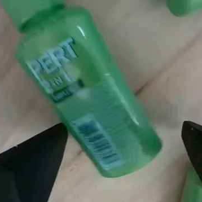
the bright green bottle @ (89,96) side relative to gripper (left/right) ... Left
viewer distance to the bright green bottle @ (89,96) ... 0.078 meters
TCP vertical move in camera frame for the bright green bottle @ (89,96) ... Up
